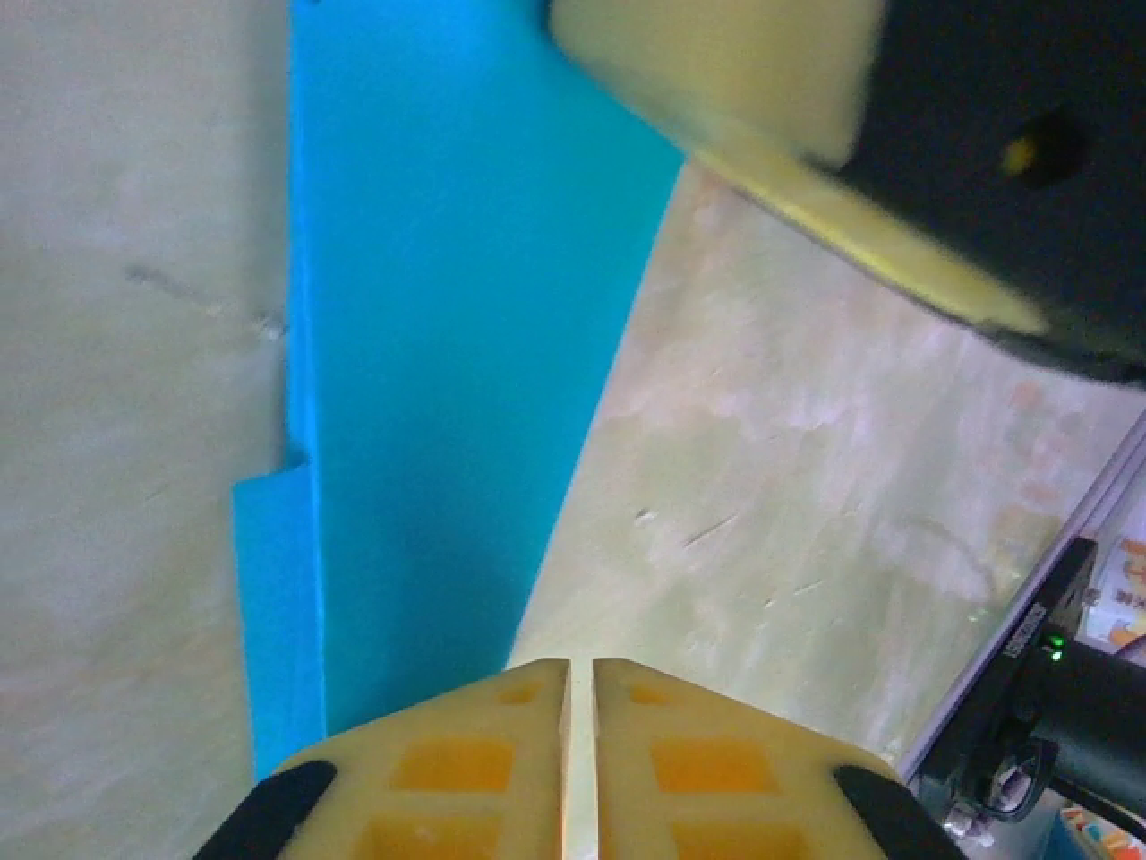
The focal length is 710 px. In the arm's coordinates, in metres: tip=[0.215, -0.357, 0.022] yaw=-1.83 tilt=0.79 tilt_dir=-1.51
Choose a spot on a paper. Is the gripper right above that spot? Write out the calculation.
Paper: at (450, 323)
Going straight down, the gripper lands at: (532, 619)
Offset right in the picture ~ -0.014 m
Offset up in the picture ~ 0.045 m
Picture right, in the arm's axes = (cos(yaw), sin(yaw)) = (cos(-1.83), sin(-1.83)) = (-0.256, -0.967)
Picture up, in the arm's axes = (-sin(yaw), cos(yaw)) = (0.967, -0.256)
Move = offset right * picture right + offset up * picture up = -0.014 * (-0.256, -0.967) + 0.045 * (0.967, -0.256) = (0.047, 0.002) m
Goal = tip + move = (0.215, -0.357) + (0.047, 0.002) = (0.262, -0.355) m
Length of the move = sqrt(0.047**2 + 0.002**2) = 0.047 m
Lined up (within 0.02 m)? 0.047 >= 0.02, so no
